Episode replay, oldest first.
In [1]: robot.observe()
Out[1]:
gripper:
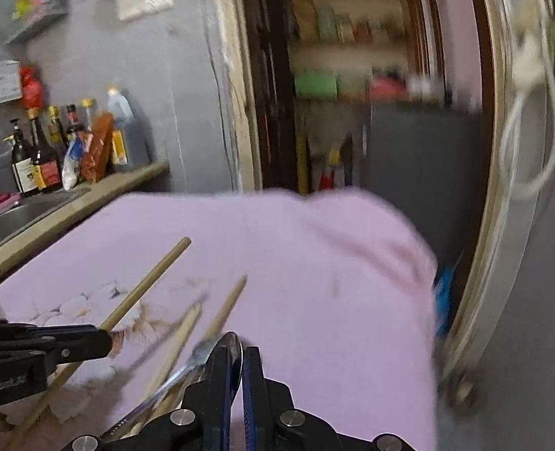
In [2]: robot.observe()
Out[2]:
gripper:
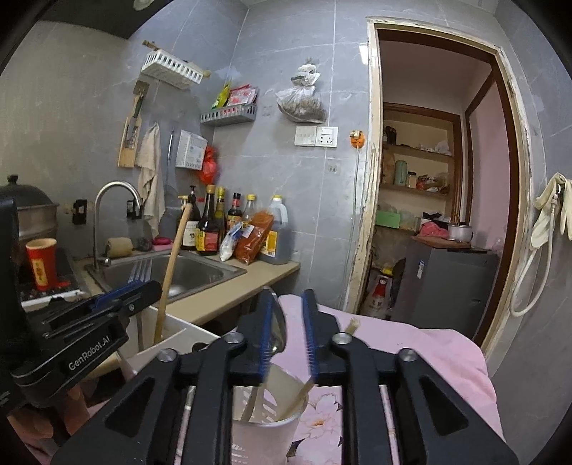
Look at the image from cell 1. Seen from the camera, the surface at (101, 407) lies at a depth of 15.5 centimeters.
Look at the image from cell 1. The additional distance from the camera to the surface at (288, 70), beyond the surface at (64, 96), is 67.4 centimeters.
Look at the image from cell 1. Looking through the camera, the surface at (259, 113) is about 86.1 centimeters away.
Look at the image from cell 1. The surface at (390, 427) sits 13.8 centimeters from the camera.
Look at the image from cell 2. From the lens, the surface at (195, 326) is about 17.8 centimeters away.
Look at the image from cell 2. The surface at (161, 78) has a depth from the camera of 60.0 centimeters.
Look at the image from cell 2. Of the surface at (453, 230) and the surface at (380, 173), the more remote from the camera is the surface at (453, 230).
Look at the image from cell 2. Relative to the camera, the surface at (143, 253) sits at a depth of 69.4 centimeters.
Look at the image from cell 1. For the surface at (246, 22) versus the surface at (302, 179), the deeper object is the surface at (302, 179).
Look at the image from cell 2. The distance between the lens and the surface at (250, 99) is 83.0 centimeters.
